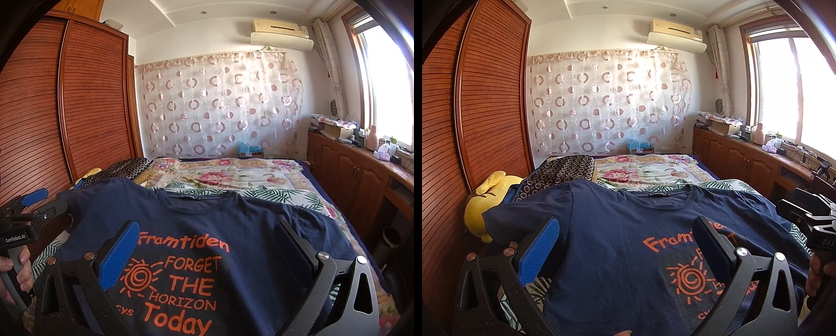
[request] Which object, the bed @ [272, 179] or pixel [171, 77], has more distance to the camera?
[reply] For the bed @ [272, 179] versus pixel [171, 77], the deeper object is pixel [171, 77].
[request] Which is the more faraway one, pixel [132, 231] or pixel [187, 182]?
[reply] Of pixel [132, 231] and pixel [187, 182], the more distant from the viewpoint is pixel [187, 182].
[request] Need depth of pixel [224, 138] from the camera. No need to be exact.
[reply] Relative to the camera, pixel [224, 138] sits at a depth of 7 ft.
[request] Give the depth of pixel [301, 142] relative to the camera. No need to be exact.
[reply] From the viewpoint of this photo, pixel [301, 142] is 6 ft away.
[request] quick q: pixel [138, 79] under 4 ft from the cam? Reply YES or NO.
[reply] NO
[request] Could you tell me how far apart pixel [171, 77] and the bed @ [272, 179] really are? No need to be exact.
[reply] The direct distance between pixel [171, 77] and the bed @ [272, 179] works out to 6 ft.
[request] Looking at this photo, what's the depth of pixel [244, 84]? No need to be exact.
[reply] Seen from the camera, pixel [244, 84] lies at a depth of 6 ft.
